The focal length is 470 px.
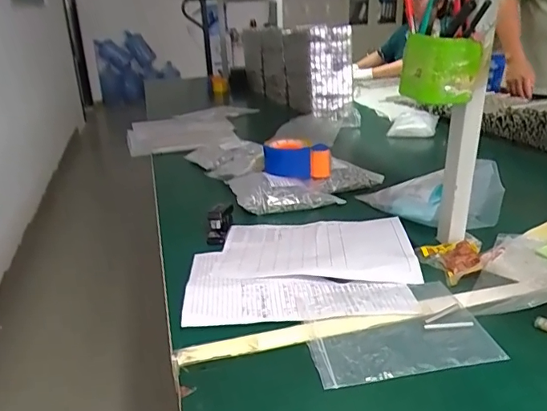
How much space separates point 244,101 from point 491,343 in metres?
2.31

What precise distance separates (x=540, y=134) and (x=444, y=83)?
32.10 inches

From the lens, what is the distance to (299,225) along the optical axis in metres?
0.85

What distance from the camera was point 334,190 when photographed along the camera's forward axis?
98.5 cm

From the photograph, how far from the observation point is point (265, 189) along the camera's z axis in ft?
3.01

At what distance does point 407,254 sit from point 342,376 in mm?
269

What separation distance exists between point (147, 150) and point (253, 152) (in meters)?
0.41

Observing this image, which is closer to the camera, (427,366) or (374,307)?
(427,366)

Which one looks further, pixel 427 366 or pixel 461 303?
pixel 461 303

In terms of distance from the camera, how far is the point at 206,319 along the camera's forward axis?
58.6cm

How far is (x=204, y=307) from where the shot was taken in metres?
0.60

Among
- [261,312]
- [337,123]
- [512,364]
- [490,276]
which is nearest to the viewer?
[512,364]

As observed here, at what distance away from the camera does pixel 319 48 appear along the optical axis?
5.832ft

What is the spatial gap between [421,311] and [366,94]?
2.05m

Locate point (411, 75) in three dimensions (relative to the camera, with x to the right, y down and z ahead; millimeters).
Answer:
(189, -179, 647)

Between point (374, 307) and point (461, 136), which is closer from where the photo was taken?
point (374, 307)

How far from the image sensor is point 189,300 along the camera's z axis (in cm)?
60.1

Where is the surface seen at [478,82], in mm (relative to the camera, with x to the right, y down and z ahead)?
(276, -166, 634)

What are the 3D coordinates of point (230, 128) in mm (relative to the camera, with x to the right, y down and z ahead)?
(-145, -261, 1592)

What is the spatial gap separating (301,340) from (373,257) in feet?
0.67

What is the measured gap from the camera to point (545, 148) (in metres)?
1.25

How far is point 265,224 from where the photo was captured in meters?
0.87

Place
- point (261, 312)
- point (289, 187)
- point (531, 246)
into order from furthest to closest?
1. point (289, 187)
2. point (531, 246)
3. point (261, 312)
